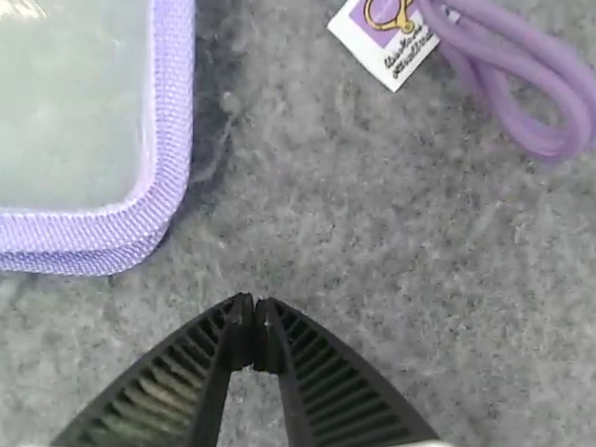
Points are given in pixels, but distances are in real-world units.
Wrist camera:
est. distance the point at (79, 50) to the point at (60, 393): 9.5 centimeters
distance from the point at (573, 265) to the point at (439, 210): 4.4 centimeters
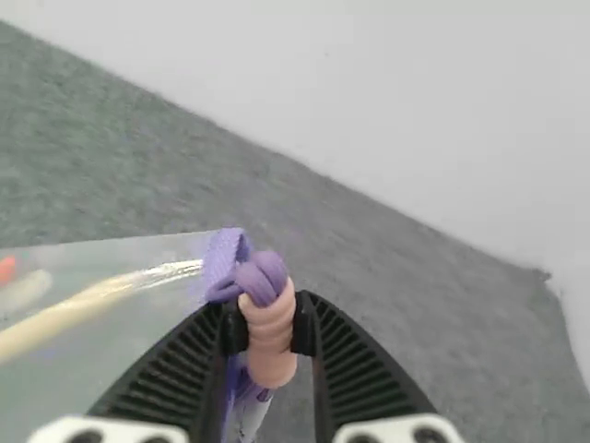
est. distance the point at (93, 170) to the point at (45, 385): 16.2 centimeters
distance from the point at (309, 121) to the point at (7, 86): 26.0 centimeters
